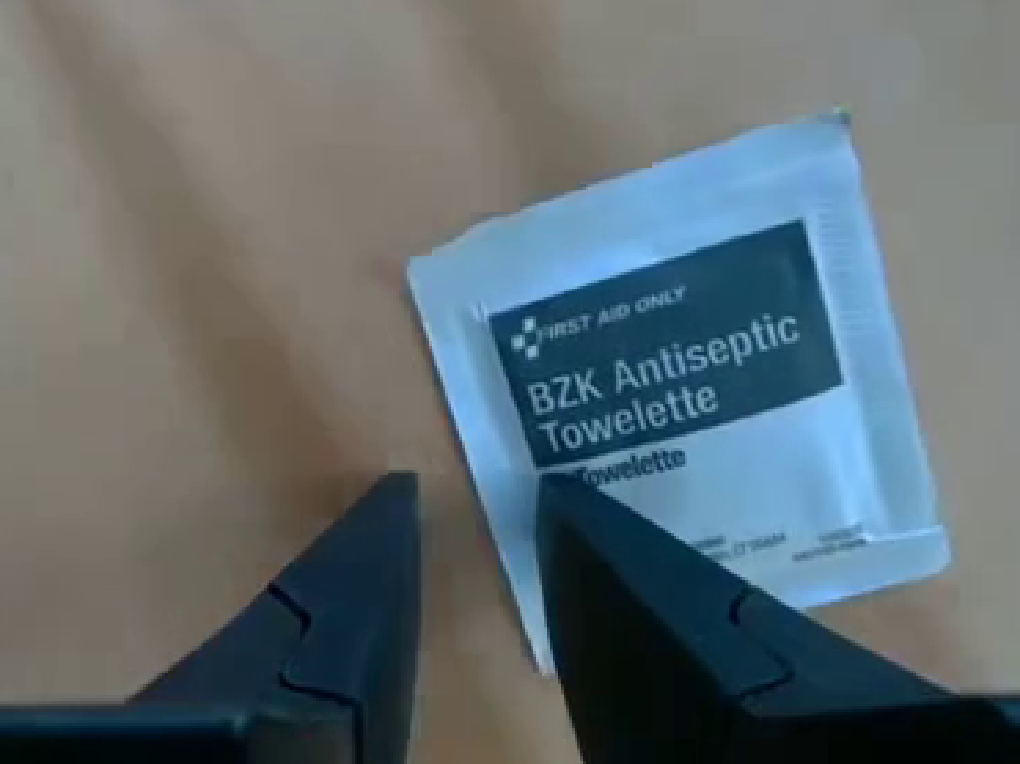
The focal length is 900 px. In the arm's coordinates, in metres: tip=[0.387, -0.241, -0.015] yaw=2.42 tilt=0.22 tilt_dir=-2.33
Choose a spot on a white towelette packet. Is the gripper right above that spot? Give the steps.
White towelette packet: at (677, 369)
Going straight down, the gripper lands at: (491, 509)
Error right in the image ≈ 0.018 m
Error up in the image ≈ 0.019 m
Image right, in the arm's axes = (cos(yaw), sin(yaw)) = (cos(2.42), sin(2.42)) = (-0.751, 0.661)
Image up, in the arm's axes = (-sin(yaw), cos(yaw)) = (-0.661, -0.751)
Move = error right * image right + error up * image up = 0.018 * (-0.751, 0.661) + 0.019 * (-0.661, -0.751) = (-0.026, -0.002) m
New position = tip + move = (0.387, -0.241) + (-0.026, -0.002) = (0.361, -0.243) m
Distance to move = sqrt((-0.026)^2 + (-0.002)^2) = 0.026 m
Lined up (within 0.02 m)? 0.026 >= 0.02, so no
